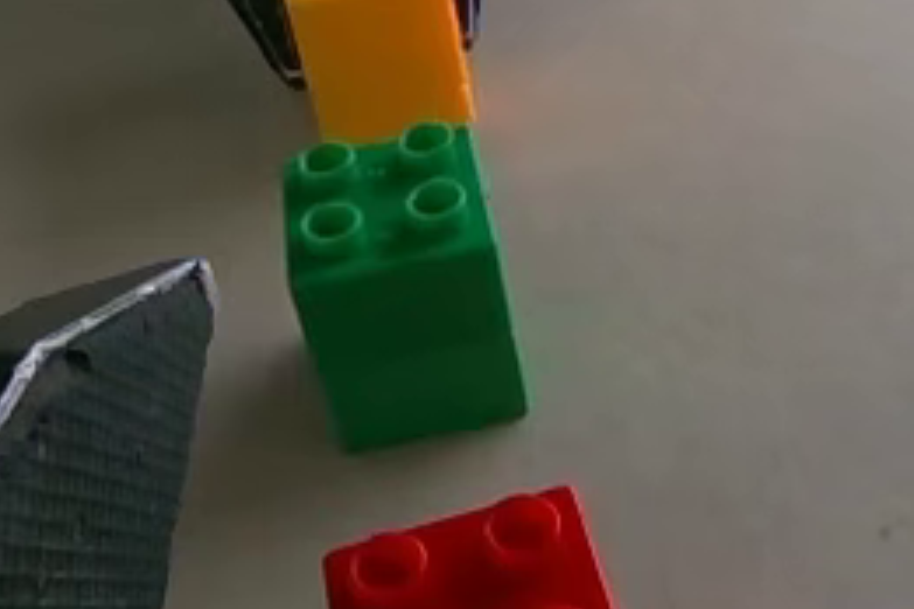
What's the camera depth reading for the green cube (centimeters)? Roughly is fine.
Answer:
20
the green cube how wide
I need it in centimeters. Roughly is fine.
Answer:
3
Along its longest axis, how long is the green cube (centimeters)? Roughly is fine.
Answer:
5
